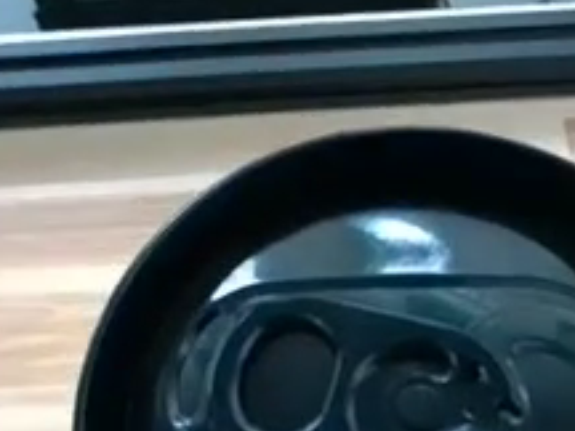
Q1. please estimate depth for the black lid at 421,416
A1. Roughly 7.0 centimeters.

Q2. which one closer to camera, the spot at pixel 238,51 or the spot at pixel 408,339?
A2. The spot at pixel 408,339.

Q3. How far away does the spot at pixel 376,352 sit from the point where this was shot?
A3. Roughly 7.3 centimeters.

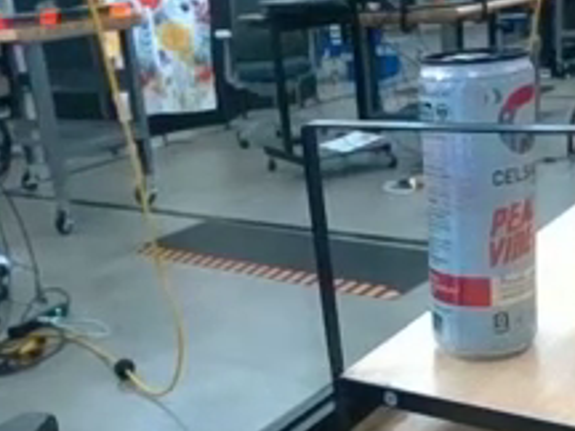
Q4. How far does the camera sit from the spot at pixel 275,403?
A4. Roughly 240.1 centimeters.

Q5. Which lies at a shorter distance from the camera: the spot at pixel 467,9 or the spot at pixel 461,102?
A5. The spot at pixel 461,102.

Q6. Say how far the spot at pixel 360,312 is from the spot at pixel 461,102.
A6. Roughly 267.8 centimeters.

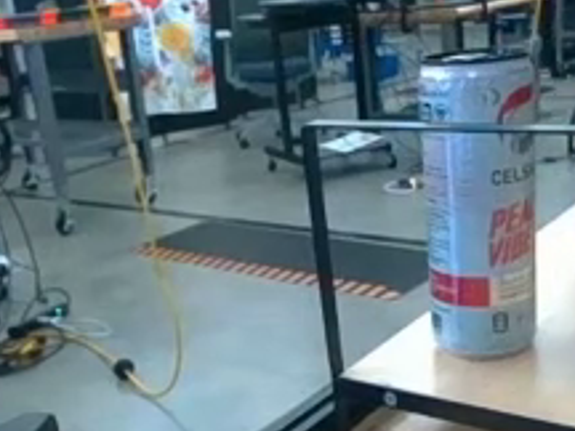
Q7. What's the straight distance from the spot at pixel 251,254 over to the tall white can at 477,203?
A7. Roughly 307.9 centimeters.

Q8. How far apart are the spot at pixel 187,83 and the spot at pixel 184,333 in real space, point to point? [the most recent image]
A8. Roughly 333.7 centimeters.

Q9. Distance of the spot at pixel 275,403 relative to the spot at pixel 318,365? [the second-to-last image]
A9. Roughly 26.2 centimeters.

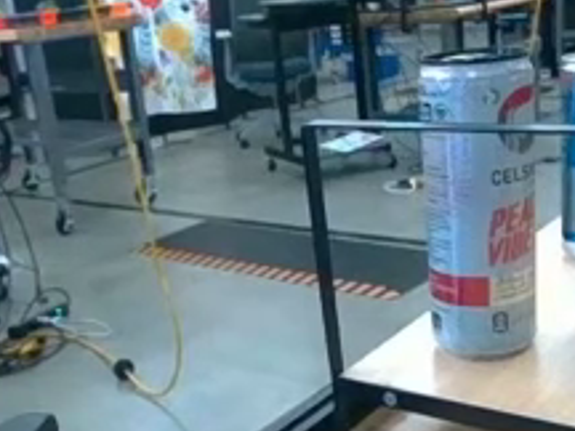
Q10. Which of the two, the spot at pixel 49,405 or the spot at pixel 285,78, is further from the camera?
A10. The spot at pixel 285,78.

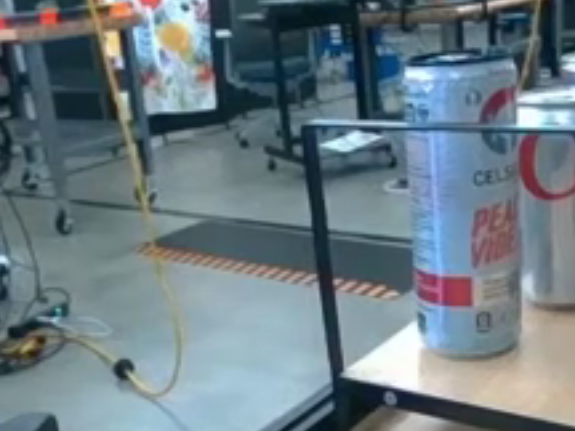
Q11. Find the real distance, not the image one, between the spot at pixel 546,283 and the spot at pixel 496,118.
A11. Roughly 11.8 centimeters.

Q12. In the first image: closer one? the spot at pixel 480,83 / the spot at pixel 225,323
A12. The spot at pixel 225,323.

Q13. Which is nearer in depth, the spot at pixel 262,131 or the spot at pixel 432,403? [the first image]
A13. The spot at pixel 432,403.

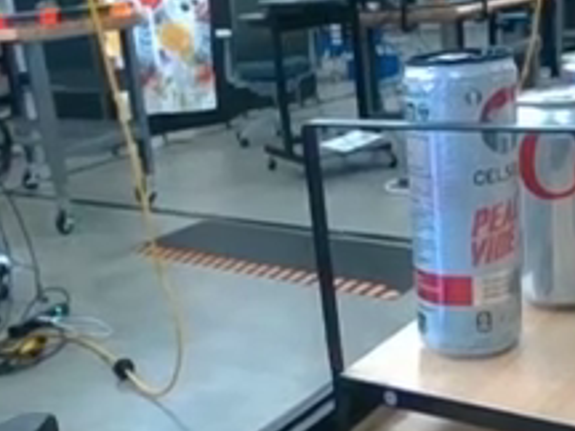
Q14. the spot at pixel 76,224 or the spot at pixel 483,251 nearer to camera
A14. The spot at pixel 483,251.

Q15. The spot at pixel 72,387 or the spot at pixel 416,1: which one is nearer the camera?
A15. The spot at pixel 72,387.

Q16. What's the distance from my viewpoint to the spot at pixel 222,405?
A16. Roughly 208.7 centimeters.

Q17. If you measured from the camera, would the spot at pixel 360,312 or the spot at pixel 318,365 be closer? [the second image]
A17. The spot at pixel 318,365.

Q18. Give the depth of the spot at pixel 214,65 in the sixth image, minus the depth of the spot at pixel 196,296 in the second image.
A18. 170.7 centimeters.

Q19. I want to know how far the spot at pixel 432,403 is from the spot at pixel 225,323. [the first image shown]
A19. Roughly 2.0 centimeters.

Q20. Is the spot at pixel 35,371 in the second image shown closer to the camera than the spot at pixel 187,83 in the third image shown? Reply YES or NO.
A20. YES.

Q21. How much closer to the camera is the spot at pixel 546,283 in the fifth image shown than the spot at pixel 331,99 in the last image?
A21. 453.2 centimeters.

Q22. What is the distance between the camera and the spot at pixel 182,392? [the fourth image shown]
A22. Roughly 236.5 centimeters.

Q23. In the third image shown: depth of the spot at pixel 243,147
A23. Roughly 566.1 centimeters.

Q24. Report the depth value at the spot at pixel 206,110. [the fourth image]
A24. Roughly 609.2 centimeters.

